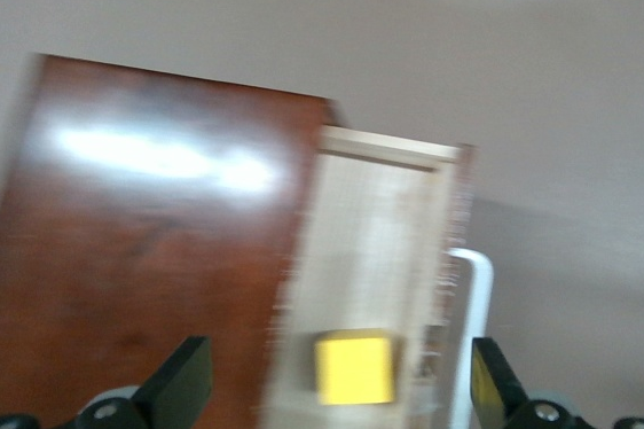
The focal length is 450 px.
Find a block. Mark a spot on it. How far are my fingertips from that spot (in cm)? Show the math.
Where the fingertips would meet: pixel (340, 360), depth ≈ 16.4 cm
Block: pixel (354, 368), depth ≈ 35.4 cm
Forward = object depth − fingertip depth = 35.4 − 16.4 = 19.0 cm
Right of the fingertips ≈ 0.0 cm
Down from the fingertips ≈ 7.9 cm
Straight-line distance = √(forward² + right² + down²) = √(19.0² + 0.0² + 7.9²) = 20.6 cm
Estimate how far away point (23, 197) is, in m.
0.348
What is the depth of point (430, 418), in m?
0.349
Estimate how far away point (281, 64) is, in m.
0.573
